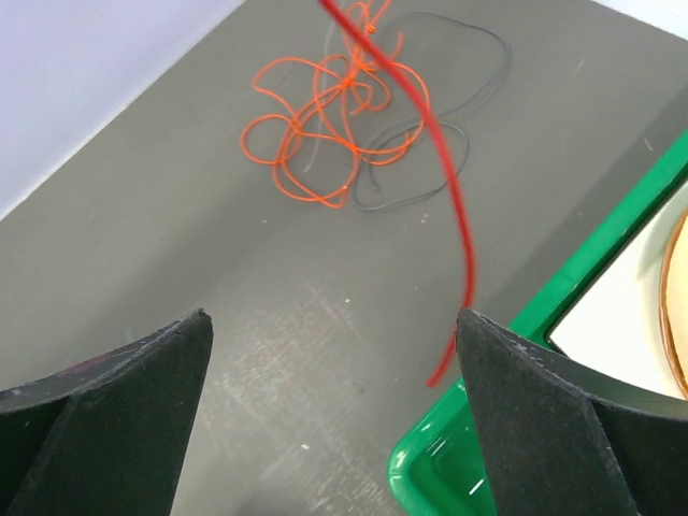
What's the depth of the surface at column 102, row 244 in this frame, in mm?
402 millimetres or so.
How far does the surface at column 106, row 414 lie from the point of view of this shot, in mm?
It's 82 millimetres away.
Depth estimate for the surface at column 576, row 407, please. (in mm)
I'd estimate 75 millimetres.
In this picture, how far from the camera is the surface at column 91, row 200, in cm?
42.6 centimetres.
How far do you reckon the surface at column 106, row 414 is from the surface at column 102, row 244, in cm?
About 37.2 centimetres, straight-line.
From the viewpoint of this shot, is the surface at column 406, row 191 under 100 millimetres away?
no
